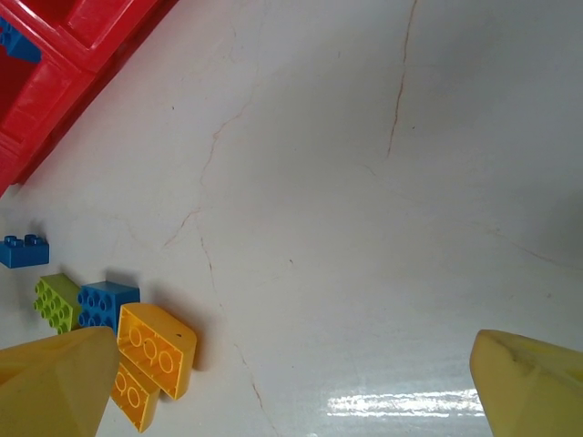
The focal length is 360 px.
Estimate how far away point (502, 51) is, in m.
0.123
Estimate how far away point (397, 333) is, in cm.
14.9
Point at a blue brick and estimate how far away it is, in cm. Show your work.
Position in the image: (27, 252)
Edges: (23, 240), (25, 266)
Apparent size = sqrt((25 - 23)^2 + (266 - 240)^2) = 26 px
True size: about 2.4 cm
Distance from the camera = focal length * true size / apparent size = 360 * 2.4 / 26 = 33.2 cm
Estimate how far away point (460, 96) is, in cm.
13.1
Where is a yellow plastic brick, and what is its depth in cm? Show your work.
Position in the image: (158, 343)
Edges: (137, 367), (178, 321)
Apparent size = sqrt((178 - 137)^2 + (367 - 321)^2) = 62 px
True size: about 3.9 cm
Distance from the camera = focal length * true size / apparent size = 360 * 3.9 / 62 = 22.6 cm
